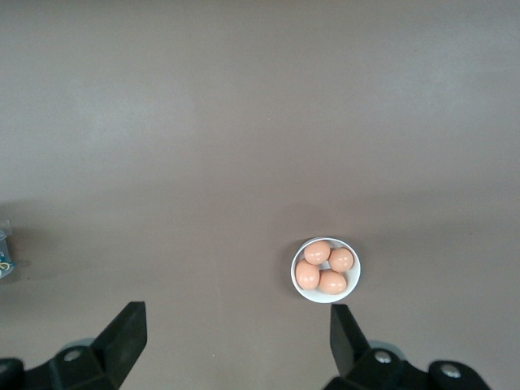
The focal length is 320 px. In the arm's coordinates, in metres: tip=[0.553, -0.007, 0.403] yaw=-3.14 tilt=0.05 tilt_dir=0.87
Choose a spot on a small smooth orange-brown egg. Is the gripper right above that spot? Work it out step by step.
Small smooth orange-brown egg: at (342, 259)
Going straight down, the gripper lands at: (260, 195)
Gap right in the picture ≈ 0.137 m
Gap up in the picture ≈ -0.102 m
Picture right, in the arm's axes = (cos(yaw), sin(yaw)) = (cos(-3.14), sin(-3.14)) = (-1.000, -0.002)
Picture up, in the arm's axes = (-sin(yaw), cos(yaw)) = (0.002, -1.000)
Move = gap right · picture right + gap up · picture up = 0.137 · (-1.000, -0.002) + (-0.102) · (0.002, -1.000) = (-0.137, 0.102) m
Goal = tip + move = (0.553, -0.007) + (-0.137, 0.102) = (0.416, 0.095) m
Length of the move = √((-0.137)² + 0.102²) = 0.171 m
Lined up (within 0.02 m)? 0.171 ≥ 0.02, so no
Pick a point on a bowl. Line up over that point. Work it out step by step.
Bowl: at (314, 296)
Going straight down, the gripper lands at: (260, 195)
Gap right in the picture ≈ 0.093 m
Gap up in the picture ≈ -0.170 m
Picture right, in the arm's axes = (cos(yaw), sin(yaw)) = (cos(-3.14), sin(-3.14)) = (-1.000, -0.002)
Picture up, in the arm's axes = (-sin(yaw), cos(yaw)) = (0.002, -1.000)
Move = gap right · picture right + gap up · picture up = 0.093 · (-1.000, -0.002) + (-0.170) · (0.002, -1.000) = (-0.093, 0.170) m
Goal = tip + move = (0.553, -0.007) + (-0.093, 0.170) = (0.460, 0.163) m
Length of the move = √((-0.093)² + 0.170²) = 0.194 m
Lined up to begin with (within 0.02 m)? 0.194 ≥ 0.02, so no
